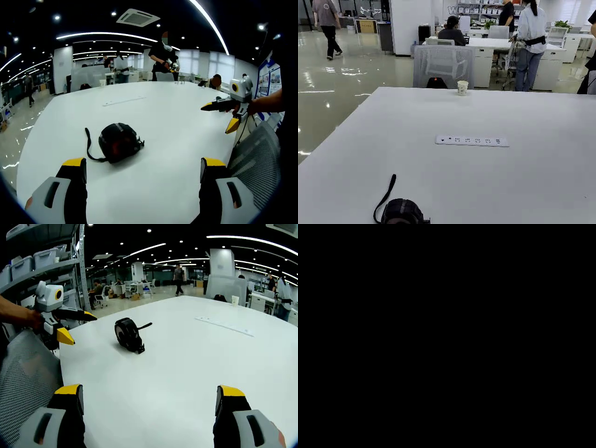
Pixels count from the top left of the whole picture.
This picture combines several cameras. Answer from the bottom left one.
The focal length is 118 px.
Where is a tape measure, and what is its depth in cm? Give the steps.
Position in the image: (128, 334)
Endpoints: (126, 349), (134, 322)
Apparent size = √((134 - 126)² + (349 - 322)²) = 28 px
Real size ≈ 8.1 cm
Distance = focal length × real size / apparent size = 118 × 8.1 / 28 = 34.1 cm
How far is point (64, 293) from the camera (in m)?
0.887
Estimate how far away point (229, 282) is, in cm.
92.4
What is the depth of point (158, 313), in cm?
64.3
